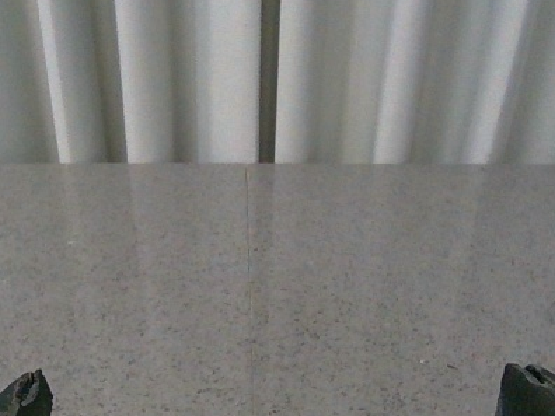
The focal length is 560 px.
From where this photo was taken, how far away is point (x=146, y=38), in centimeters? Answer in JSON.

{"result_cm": 63.2}

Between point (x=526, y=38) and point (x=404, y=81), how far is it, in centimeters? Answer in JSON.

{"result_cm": 13.8}

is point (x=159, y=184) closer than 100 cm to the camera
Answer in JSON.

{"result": true}

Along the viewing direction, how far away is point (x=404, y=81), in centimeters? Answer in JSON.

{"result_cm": 67.5}

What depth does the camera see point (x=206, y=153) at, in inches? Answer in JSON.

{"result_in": 27.9}

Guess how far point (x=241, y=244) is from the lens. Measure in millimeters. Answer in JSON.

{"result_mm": 497}

